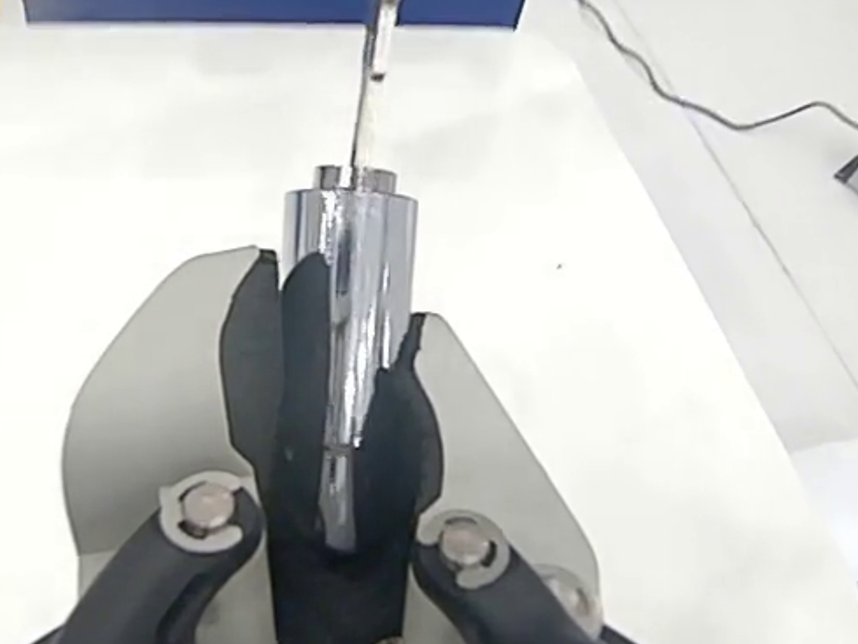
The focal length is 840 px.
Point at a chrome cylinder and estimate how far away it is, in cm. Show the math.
Position in the image: (356, 224)
Opposite edges: (329, 546), (352, 181)
Span in pixels = sqrt((352 - 329)**2 + (546 - 181)**2) = 366 px
True span ~ 5.0 cm
Depth = focal length * true span / span in pixels = 840 * 5.0 / 366 = 11.5 cm
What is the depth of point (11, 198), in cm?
47.2
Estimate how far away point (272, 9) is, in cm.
65.0
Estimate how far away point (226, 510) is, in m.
0.088
